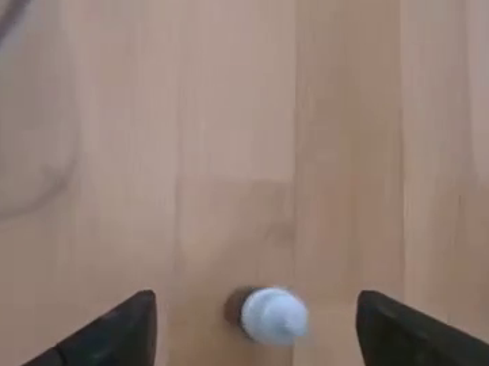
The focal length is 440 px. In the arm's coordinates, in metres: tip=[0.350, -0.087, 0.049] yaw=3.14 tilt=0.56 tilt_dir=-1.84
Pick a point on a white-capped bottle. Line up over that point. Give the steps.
White-capped bottle: at (272, 315)
Going straight down, the gripper lands at: (210, 319)
Offset right in the image ≈ 0.017 m
Offset up in the image ≈ 0.001 m
Image right, in the arm's axes = (cos(yaw), sin(yaw)) = (cos(3.14), sin(3.14)) = (-1.000, 0.002)
Image up, in the arm's axes = (-sin(yaw), cos(yaw)) = (-0.002, -1.000)
Move = offset right × image right + offset up × image up = 0.017 × (-1.000, 0.002) + 0.001 × (-0.002, -1.000) = (-0.017, -0.001) m
Goal = tip + move = (0.350, -0.087) + (-0.017, -0.001) = (0.333, -0.088) m
Distance to move = √((-0.017)² + (-0.001)²) = 0.017 m
Lined up before moving (within 0.02 m)? 0.017 < 0.02, so yes
